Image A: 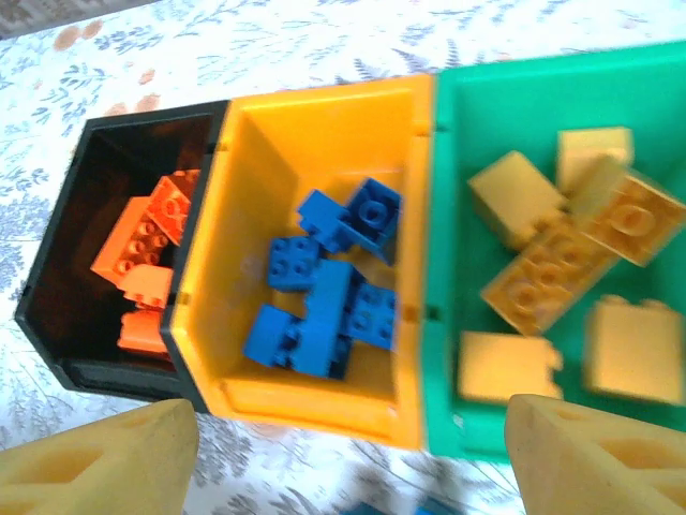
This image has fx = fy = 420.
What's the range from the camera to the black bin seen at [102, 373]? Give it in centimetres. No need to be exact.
I'd say 26cm.
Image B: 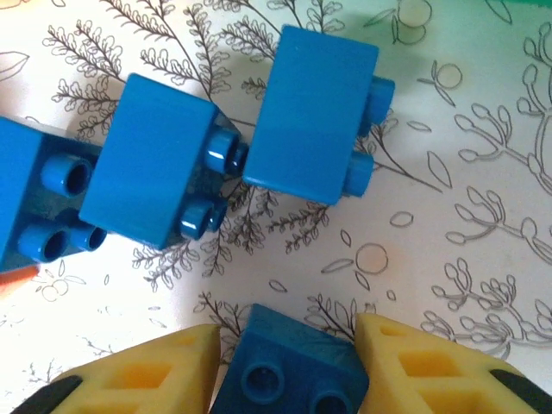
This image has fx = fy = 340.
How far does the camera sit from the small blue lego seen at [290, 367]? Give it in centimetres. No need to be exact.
I'd say 8cm.
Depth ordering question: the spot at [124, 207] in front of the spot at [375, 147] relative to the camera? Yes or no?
yes
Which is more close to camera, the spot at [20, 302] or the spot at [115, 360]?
That's the spot at [115, 360].
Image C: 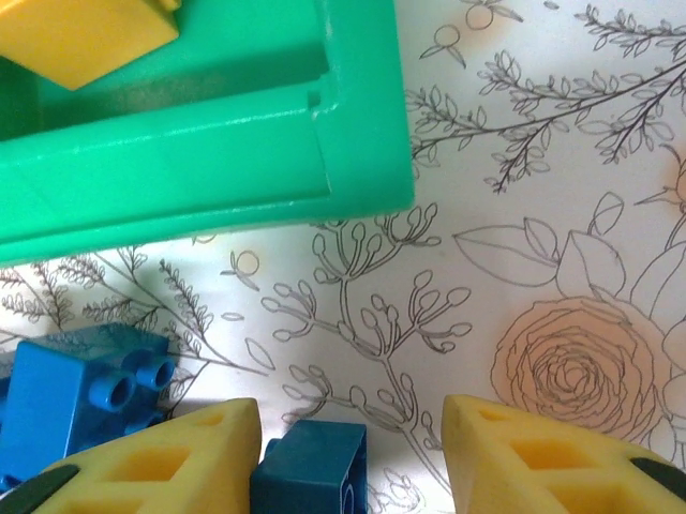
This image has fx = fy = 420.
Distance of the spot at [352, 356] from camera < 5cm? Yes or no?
no
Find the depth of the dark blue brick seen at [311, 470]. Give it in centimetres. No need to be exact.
About 9cm from the camera.
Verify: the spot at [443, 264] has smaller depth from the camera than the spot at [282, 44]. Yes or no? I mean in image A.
yes
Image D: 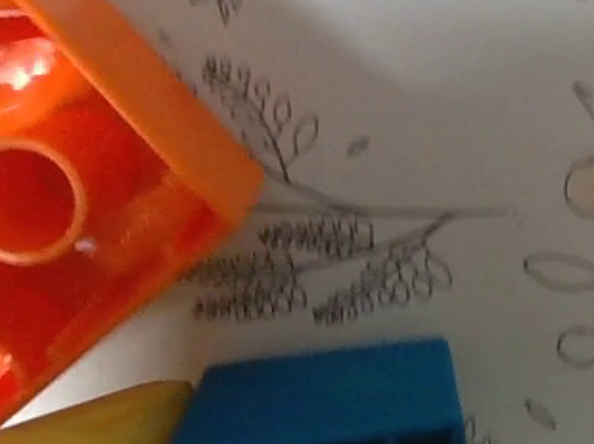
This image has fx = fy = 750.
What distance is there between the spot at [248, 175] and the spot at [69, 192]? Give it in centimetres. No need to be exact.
Around 2cm, point to point.
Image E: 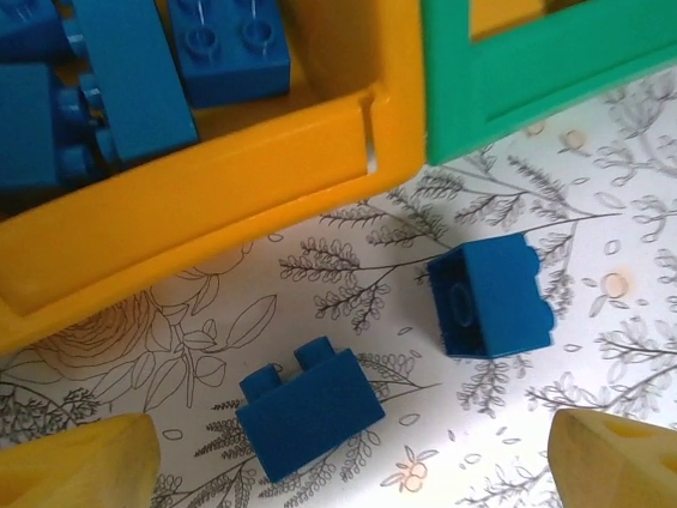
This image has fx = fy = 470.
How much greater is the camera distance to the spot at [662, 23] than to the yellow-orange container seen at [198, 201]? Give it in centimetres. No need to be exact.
My estimate is 3cm.
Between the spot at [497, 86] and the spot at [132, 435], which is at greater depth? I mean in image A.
The spot at [497, 86] sits farther back.
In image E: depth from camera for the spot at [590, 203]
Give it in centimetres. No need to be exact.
Around 17cm.
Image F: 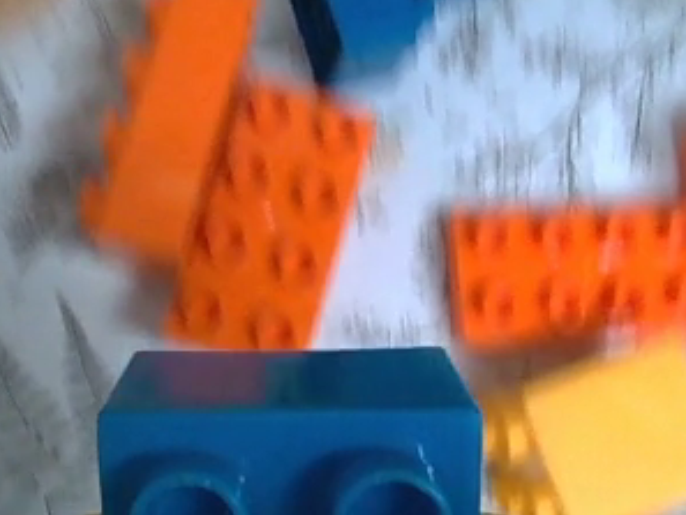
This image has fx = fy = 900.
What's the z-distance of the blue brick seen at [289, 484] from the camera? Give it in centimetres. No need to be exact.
About 7cm from the camera.
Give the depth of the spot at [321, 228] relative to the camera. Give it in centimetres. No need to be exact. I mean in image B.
The camera is 10cm from the spot at [321, 228].
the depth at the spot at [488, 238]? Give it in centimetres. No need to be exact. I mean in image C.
Looks like 11cm.
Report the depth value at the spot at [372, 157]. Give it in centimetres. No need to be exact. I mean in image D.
It's roughly 10cm from the lens.
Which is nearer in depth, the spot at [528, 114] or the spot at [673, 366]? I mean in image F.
That's the spot at [673, 366].
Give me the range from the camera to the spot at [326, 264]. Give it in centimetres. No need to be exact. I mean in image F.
The camera is 20cm from the spot at [326, 264].
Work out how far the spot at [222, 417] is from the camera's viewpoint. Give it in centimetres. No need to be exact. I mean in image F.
7cm or so.
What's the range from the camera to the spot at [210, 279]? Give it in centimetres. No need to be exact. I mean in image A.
Looks like 22cm.
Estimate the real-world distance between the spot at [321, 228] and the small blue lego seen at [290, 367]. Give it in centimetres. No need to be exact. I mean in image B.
~4cm
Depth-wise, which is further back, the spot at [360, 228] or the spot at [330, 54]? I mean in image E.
Probably the spot at [360, 228].
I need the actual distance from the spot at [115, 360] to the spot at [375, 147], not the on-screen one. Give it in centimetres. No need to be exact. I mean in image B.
~8cm
